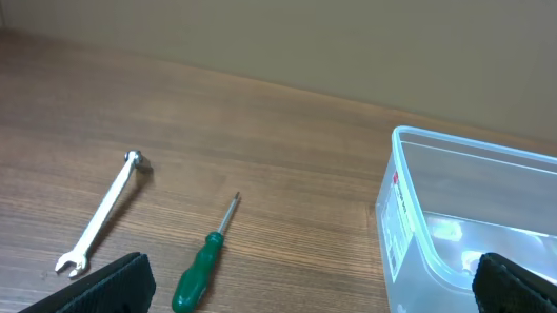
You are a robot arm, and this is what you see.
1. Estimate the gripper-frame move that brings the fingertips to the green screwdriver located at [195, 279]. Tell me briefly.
You'd move 3.5 inches left, 4.9 inches down and 4.4 inches forward.
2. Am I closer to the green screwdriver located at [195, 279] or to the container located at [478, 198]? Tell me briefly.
The green screwdriver is nearest.
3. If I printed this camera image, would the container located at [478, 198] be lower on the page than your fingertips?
No.
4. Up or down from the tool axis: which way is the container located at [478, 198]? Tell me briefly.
Move down.
